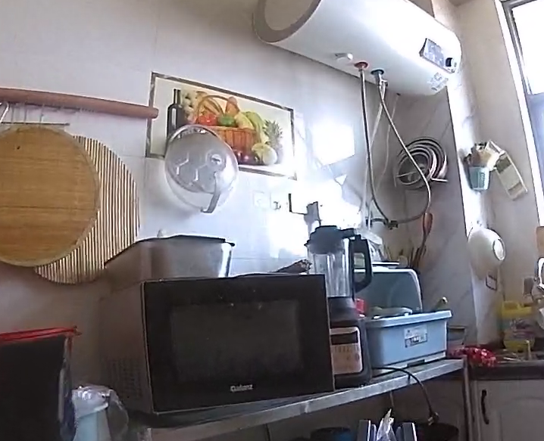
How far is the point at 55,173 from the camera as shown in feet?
3.708

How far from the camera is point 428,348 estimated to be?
56.69 inches

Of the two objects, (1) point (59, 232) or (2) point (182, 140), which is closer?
(1) point (59, 232)

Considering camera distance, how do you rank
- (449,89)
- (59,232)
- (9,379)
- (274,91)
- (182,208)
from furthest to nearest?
(449,89) > (274,91) > (182,208) > (59,232) > (9,379)

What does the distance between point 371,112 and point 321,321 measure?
3.777ft

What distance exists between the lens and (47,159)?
1123 mm

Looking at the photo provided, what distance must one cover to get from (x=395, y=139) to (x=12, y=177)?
4.957 ft

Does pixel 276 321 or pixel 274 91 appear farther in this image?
pixel 274 91

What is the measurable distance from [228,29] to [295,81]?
34.4 centimetres

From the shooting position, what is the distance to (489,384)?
1401 mm

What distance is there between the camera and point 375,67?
1.777 m

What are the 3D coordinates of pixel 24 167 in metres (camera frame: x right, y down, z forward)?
(-0.642, -0.166, 1.078)

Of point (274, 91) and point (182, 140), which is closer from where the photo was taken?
point (182, 140)

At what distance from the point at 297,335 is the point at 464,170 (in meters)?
1.337

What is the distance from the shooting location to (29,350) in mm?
140

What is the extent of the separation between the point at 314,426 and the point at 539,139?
5.596ft

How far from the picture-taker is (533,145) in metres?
1.973

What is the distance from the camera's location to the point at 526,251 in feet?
6.126

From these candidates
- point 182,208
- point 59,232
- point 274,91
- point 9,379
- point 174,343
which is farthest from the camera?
point 274,91

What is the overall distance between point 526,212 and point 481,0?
128.5cm

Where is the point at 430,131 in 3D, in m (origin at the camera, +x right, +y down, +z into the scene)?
(0.691, -0.420, 2.000)

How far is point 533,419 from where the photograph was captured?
1245 mm

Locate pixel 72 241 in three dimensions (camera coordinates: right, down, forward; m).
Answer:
(-0.513, 0.029, 1.114)
